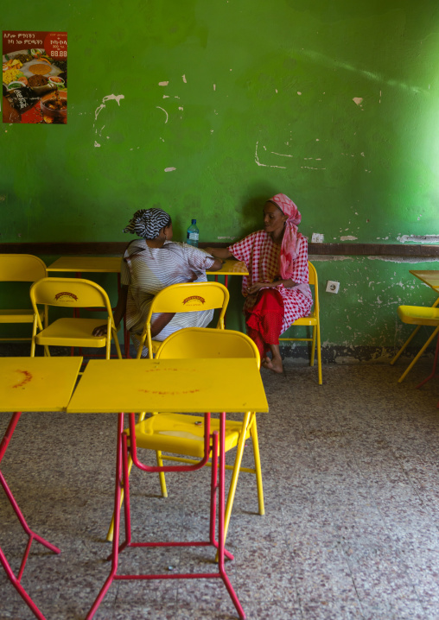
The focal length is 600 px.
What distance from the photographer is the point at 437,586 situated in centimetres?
217

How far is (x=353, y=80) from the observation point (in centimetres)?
440

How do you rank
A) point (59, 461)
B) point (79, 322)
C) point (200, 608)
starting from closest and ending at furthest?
point (200, 608), point (59, 461), point (79, 322)

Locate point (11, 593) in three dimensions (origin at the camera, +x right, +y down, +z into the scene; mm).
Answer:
(-734, 1003, 2109)

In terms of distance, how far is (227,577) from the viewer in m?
2.16

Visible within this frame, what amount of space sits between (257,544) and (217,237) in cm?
267

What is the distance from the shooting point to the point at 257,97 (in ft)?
14.4

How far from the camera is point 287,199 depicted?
4383mm

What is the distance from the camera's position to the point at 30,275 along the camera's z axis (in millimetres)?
4332

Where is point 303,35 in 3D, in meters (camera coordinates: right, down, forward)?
(0.61, -1.98, 4.30)

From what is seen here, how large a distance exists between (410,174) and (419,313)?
1111 millimetres

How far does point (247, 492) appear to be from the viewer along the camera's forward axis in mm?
2799

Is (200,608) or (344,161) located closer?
(200,608)

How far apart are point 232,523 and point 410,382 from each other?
225cm

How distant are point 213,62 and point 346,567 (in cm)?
348

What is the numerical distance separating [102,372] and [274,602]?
101 cm

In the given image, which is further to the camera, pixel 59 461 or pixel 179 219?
pixel 179 219

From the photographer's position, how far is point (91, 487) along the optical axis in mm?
2820

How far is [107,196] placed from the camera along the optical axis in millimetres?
4477

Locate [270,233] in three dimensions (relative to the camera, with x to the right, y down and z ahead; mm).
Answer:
(380, -575, 4492)

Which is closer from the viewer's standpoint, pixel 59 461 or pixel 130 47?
pixel 59 461

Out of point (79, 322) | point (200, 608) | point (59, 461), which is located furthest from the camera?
point (79, 322)

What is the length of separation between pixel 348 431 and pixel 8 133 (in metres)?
3.15
